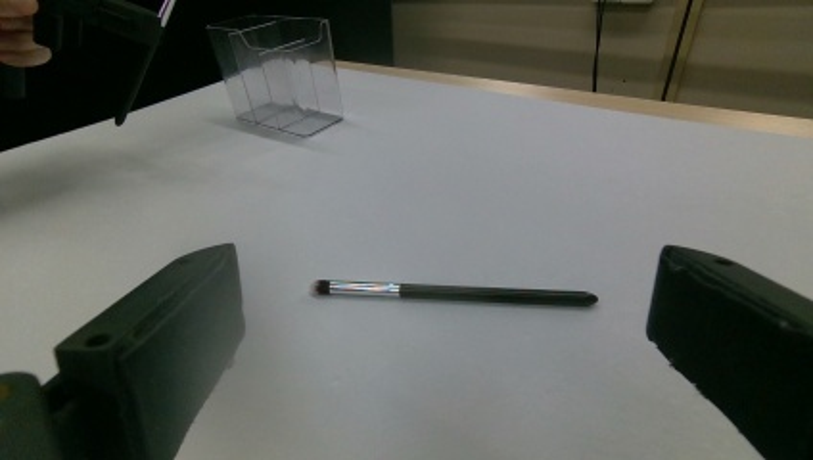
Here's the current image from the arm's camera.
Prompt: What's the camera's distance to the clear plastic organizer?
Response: 39.2 centimeters

